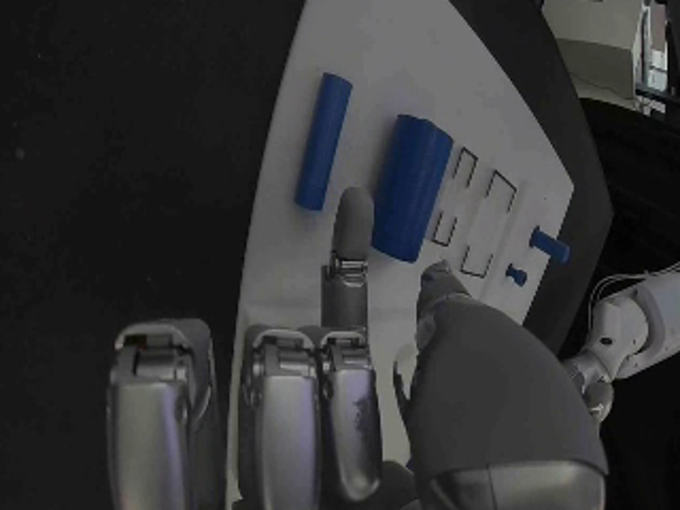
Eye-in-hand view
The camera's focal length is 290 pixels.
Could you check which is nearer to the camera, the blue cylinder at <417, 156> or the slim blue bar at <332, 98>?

Between the blue cylinder at <417, 156> and the slim blue bar at <332, 98>, the lens is nearest to the slim blue bar.

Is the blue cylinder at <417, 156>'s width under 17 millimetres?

No.

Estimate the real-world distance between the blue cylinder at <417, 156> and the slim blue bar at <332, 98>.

The estimated distance from the slim blue bar at <332, 98> to the blue cylinder at <417, 156> is 4.7 centimetres.

